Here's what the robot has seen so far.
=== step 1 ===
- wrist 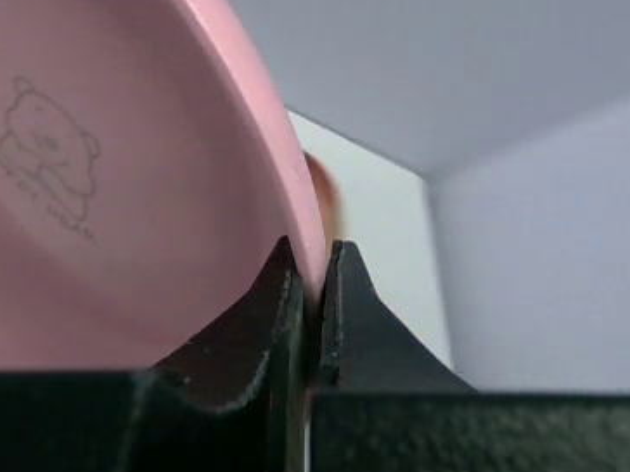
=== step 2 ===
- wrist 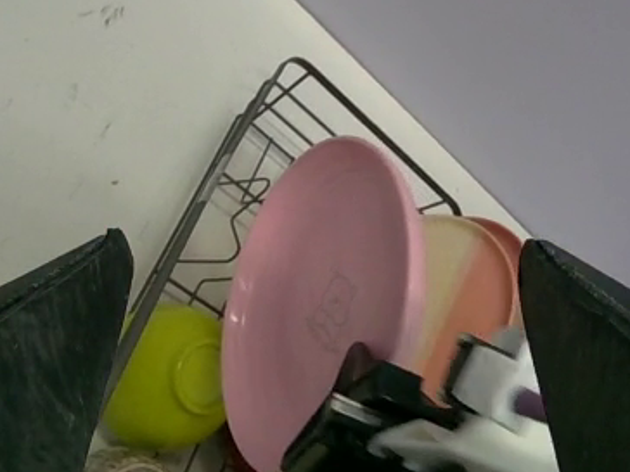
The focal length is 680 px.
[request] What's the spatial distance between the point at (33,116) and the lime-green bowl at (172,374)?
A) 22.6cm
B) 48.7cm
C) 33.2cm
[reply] A
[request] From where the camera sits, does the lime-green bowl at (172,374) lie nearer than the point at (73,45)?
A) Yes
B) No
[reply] A
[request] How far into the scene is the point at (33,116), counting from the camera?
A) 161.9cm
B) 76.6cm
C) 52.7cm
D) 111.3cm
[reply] C
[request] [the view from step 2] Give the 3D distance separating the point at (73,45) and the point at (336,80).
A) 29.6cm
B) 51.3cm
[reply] A
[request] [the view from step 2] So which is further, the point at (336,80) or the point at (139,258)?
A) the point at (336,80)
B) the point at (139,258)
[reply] A
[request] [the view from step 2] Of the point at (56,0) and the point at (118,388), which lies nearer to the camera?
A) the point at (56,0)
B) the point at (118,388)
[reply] B
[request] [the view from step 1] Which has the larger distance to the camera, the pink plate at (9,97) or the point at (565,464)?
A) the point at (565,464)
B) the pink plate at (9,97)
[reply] B
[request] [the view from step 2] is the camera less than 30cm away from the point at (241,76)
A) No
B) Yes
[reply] A
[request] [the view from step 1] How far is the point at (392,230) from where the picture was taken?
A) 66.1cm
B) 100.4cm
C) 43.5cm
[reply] B
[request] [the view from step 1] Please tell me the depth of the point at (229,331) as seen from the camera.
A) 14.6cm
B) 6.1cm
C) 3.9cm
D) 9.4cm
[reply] D
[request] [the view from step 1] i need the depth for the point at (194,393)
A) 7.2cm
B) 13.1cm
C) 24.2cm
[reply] A
